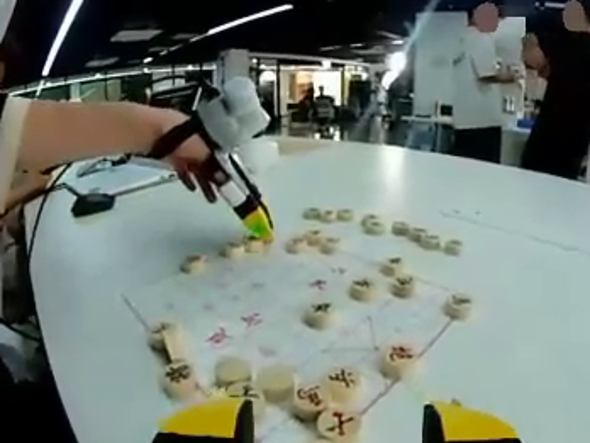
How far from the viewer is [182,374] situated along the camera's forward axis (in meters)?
0.238

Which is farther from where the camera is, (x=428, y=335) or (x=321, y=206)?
(x=321, y=206)

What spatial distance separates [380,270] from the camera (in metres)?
0.389

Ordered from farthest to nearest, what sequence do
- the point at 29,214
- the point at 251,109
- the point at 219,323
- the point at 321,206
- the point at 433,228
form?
the point at 29,214, the point at 321,206, the point at 433,228, the point at 251,109, the point at 219,323

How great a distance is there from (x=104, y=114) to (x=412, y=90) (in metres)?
5.318

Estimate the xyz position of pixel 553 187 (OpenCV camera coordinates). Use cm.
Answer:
(65.6, -9.6, 74.3)

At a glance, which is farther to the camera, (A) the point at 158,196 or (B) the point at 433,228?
(A) the point at 158,196

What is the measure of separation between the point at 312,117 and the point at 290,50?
1.283m

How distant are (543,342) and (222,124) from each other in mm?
399

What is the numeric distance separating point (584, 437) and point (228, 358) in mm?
267

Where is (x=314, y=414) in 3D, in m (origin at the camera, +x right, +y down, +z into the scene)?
(0.010, 0.121, 0.201)

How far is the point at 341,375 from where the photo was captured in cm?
23.0

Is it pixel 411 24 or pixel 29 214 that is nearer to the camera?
pixel 29 214

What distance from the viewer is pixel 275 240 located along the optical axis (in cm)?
49.4

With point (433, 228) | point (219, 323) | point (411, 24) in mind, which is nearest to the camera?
point (219, 323)

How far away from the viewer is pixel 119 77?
18.240 feet

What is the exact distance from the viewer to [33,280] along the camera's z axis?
39.3 centimetres

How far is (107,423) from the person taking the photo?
0.198 m

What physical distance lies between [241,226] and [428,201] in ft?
1.133

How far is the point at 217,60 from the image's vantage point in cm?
587.6

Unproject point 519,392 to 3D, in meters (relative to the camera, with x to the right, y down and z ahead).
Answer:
(0.161, 0.125, 0.201)

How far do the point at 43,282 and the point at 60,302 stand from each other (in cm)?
7.9

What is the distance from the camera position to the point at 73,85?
535.0 centimetres
